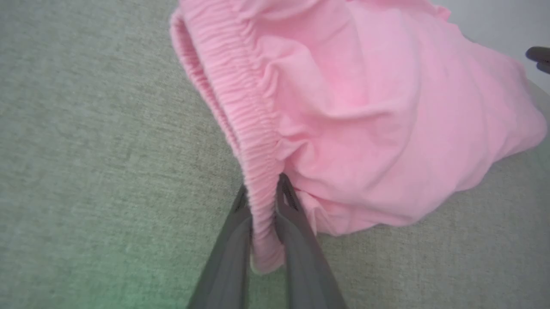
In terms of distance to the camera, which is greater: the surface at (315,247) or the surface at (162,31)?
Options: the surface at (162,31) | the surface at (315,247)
the surface at (162,31)
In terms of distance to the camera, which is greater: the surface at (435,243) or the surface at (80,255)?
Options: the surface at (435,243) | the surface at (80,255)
the surface at (435,243)
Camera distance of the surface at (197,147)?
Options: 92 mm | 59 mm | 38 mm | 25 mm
92 mm
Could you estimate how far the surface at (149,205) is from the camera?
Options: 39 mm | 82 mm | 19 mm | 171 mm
82 mm
